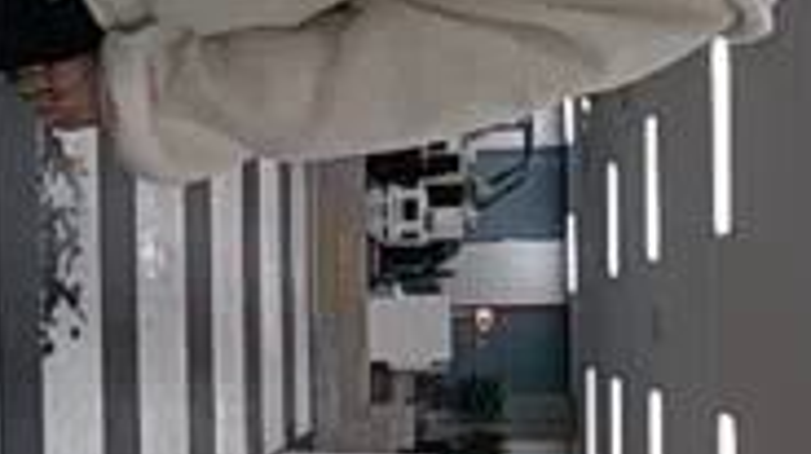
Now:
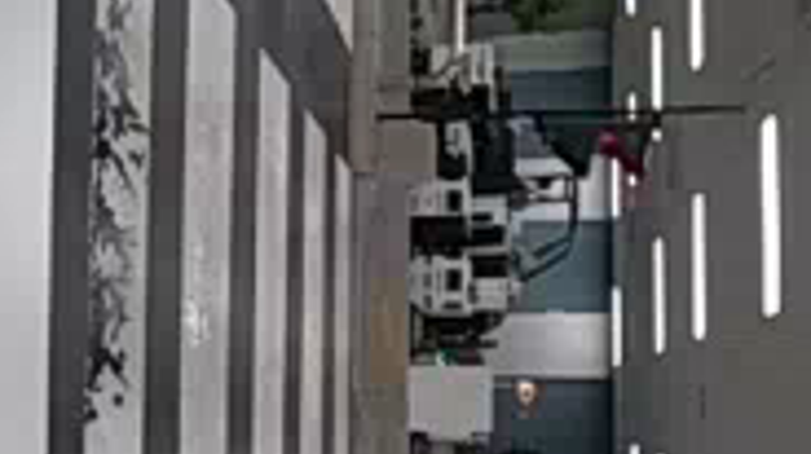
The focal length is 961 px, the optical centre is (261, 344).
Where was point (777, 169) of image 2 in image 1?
[729, 86]
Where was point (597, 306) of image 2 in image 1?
[552, 233]
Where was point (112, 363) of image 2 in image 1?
[67, 296]
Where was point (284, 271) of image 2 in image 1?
[239, 201]
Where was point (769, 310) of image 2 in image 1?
[720, 229]
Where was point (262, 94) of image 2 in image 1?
hidden
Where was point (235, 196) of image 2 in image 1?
hidden
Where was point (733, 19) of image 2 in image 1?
out of view
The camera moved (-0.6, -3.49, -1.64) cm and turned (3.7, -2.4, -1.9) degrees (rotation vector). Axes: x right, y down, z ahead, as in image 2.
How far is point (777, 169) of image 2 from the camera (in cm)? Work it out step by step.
Same point in image 1: (729, 86)
Lens distortion: small
Corrected for the turn = (729, 86) rotated by (-3.7, 2.4, 1.9) degrees = (780, 163)
Disparity in y = 163 - 169 = -6 px, too small to triangulate
Depth by eye ≈ 587.3 cm
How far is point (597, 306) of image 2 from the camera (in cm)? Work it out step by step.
Same point in image 1: (552, 233)
Lens distortion: small
Corrected for the turn = (552, 233) rotated by (-3.7, 2.4, 1.9) degrees = (597, 305)
Disparity in y = 305 - 306 = -1 px, too small to triangulate
Depth by eye ≈ 1310.0 cm
